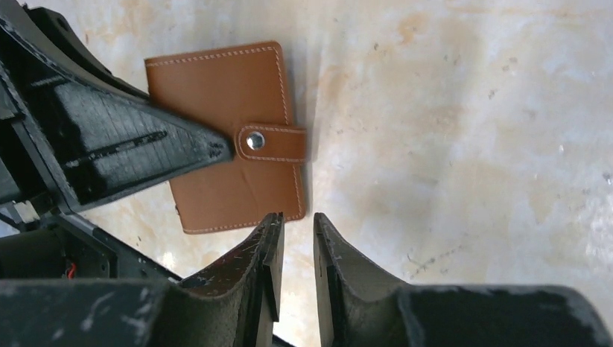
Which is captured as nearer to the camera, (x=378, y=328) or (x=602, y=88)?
(x=378, y=328)

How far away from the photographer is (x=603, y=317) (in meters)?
0.135

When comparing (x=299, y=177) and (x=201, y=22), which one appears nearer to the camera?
(x=299, y=177)

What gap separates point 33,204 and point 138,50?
0.170 m

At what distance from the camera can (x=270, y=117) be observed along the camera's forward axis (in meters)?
0.177

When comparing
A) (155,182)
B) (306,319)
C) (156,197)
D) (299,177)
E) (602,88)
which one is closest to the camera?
(602,88)

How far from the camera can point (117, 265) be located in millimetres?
321

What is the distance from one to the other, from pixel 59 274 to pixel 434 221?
380 millimetres

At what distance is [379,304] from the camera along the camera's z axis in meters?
0.041

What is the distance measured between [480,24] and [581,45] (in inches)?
1.51

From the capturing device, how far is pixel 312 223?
20.1 cm

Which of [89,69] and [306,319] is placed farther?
[306,319]

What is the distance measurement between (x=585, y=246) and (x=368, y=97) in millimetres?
117

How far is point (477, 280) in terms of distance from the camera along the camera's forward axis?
15.8 cm

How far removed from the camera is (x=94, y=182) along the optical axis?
158 millimetres

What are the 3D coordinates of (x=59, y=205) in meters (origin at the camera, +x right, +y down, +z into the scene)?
(-0.118, 0.015, 0.151)

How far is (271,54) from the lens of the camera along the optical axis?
173mm

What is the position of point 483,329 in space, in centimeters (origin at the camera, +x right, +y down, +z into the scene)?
(1.7, 1.5, 3.1)

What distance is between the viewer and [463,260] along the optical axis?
16.0 centimetres

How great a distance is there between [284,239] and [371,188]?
70 mm

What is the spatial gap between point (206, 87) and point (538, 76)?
0.156 m

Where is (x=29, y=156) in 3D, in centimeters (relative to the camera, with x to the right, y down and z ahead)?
(-12.7, -0.8, 14.5)

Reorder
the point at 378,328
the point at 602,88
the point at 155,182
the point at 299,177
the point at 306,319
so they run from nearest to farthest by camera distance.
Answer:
the point at 378,328 → the point at 602,88 → the point at 155,182 → the point at 299,177 → the point at 306,319
